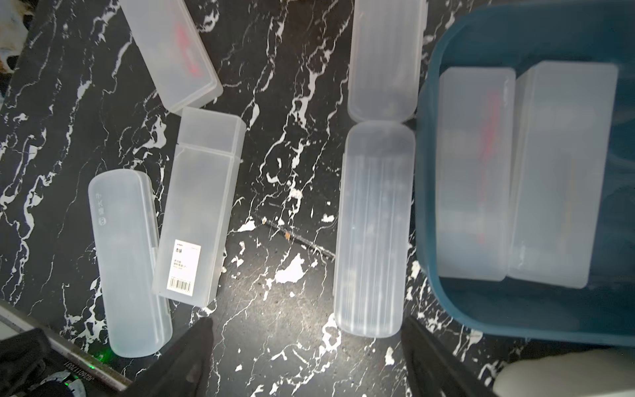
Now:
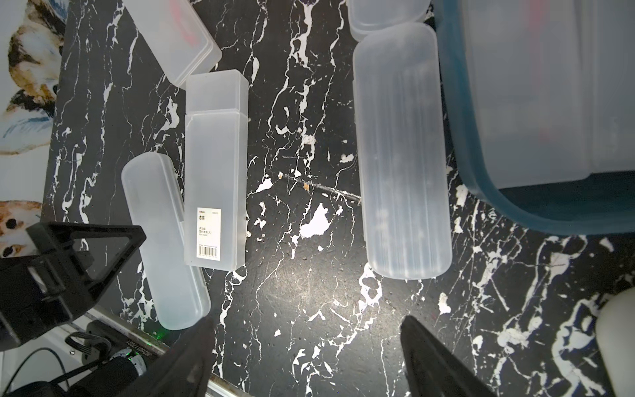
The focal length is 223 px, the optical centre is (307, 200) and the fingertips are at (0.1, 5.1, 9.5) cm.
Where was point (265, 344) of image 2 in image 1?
[224, 378]
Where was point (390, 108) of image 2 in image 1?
[371, 186]
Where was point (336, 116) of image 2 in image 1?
[324, 179]
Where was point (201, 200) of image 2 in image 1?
[181, 232]
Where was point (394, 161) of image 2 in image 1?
[368, 230]
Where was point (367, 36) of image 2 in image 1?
[362, 122]
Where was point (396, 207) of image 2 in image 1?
[363, 270]
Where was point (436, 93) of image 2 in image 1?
[409, 182]
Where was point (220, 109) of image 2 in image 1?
[215, 149]
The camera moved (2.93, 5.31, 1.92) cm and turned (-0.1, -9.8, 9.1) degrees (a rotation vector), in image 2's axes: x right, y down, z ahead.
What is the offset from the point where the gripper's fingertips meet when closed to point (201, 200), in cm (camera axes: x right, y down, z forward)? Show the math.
Same point in image 1: (181, 232)
Lens distortion: small
Without the rotation = (181, 232) rotated by (0.1, 9.8, -9.1) degrees = (233, 244)
Parallax in y = 244 − 200 = 44 px
Pixels from centre = 244 − 200 = 44 px
Depth = (focal length × move down − pixels from centre × move ahead) ÷ parallax = (223 × 5.31 − 44 × 1.92) ÷ 44 = (1184.13 − 84.48) ÷ 44 = 1099.65 ÷ 44 = 25.0 cm
Right of the camera = (x − centre x) × depth ÷ focal length = (201 − 307) × 25.0 ÷ 223 = -11.9 cm
Down from the camera = (y − centre y) × depth ÷ focal length = (200 − 200) × 25.0 ÷ 223 = 0.0 cm
From the fingertips = (right, down, depth) − fingertips = (-11.9, 0.0, 25.0) − (0.1, 5.1, 9.5) = (-12.0, -5.1, 15.5) cm
If I closed now, would that point be between the fingertips? no
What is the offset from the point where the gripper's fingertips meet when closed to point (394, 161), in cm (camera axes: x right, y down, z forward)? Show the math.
Same point in image 1: (368, 230)
Lens distortion: small, but non-square pixels can throw off triangulation
Depth by eye ≈ 21.3 cm
Right of the camera ≈ 8.3 cm
Down from the camera ≈ -3.5 cm
From the fingertips = (right, down, depth) − fingertips = (8.3, -3.5, 21.3) − (0.1, 5.1, 9.5) = (8.2, -8.6, 11.8) cm
If I closed now, would that point be between the fingertips? no
